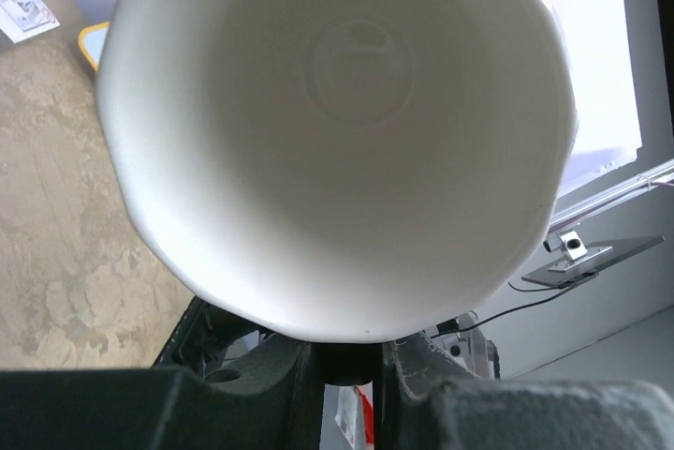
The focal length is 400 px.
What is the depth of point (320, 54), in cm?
9.5
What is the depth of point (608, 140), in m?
0.933
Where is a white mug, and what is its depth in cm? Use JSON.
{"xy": [339, 133], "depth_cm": 10.1}
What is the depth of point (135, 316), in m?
0.449
